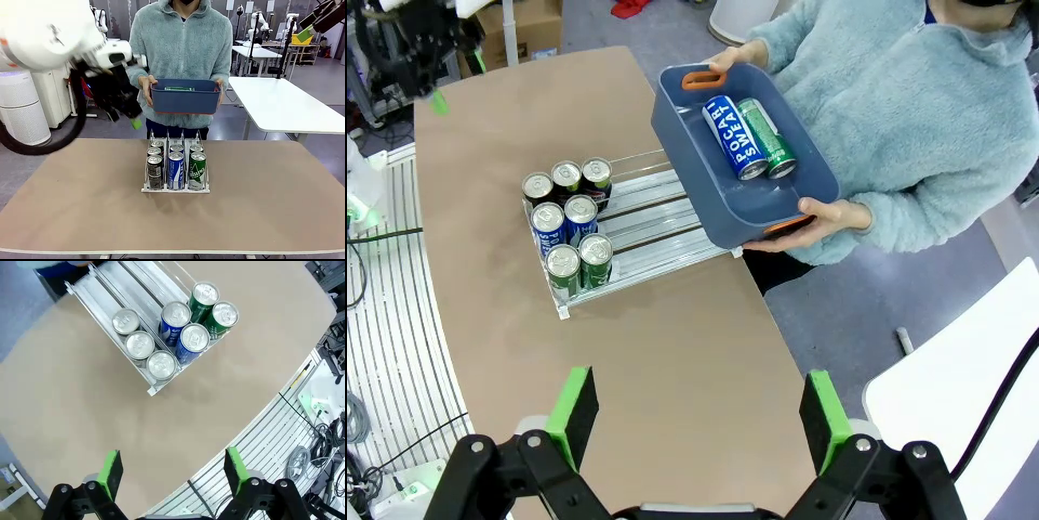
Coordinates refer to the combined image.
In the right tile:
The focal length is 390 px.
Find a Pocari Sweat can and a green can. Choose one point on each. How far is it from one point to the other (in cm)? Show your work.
Pocari Sweat can: at (735, 134), depth: about 55.7 cm
Green can: at (766, 138), depth: about 56.6 cm
Difference across the image: about 4.8 cm
Depth difference = 56.6 - 55.7 = 0.9 cm
Distance = sqrt(difference across the image^2 + depth difference^2) = sqrt(4.8^2 + 0.9^2) = 4.9 cm
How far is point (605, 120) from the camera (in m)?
0.835
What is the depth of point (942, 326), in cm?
200.8
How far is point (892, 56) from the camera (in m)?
0.453
